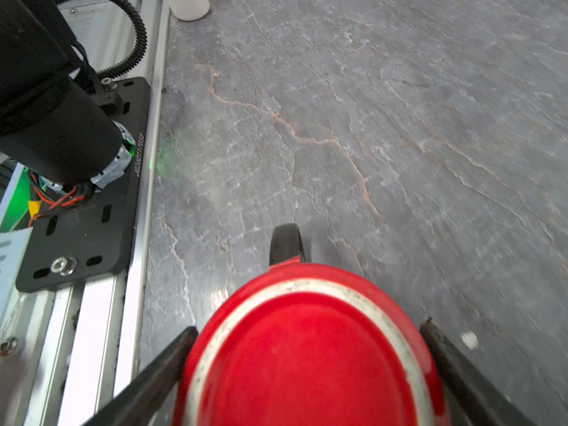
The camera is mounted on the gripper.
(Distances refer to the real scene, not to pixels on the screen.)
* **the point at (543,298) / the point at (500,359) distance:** 0.050 m
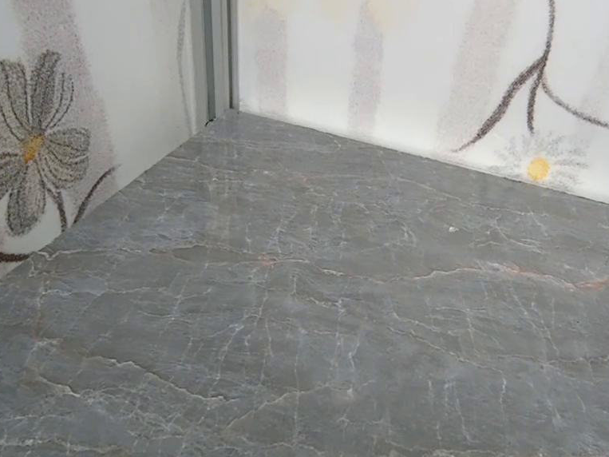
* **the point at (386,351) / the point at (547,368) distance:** 0.086 m
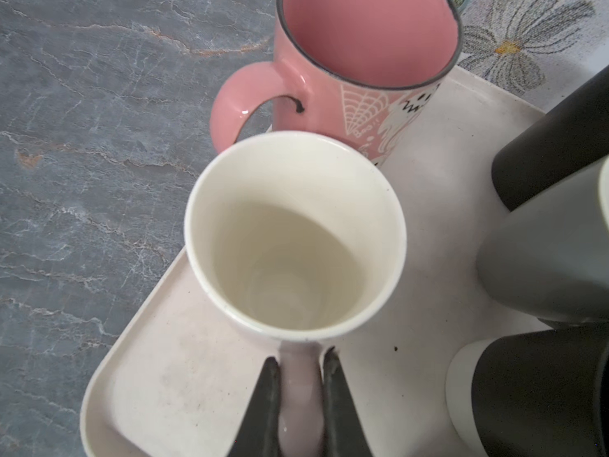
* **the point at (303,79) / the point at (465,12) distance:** 0.263 m
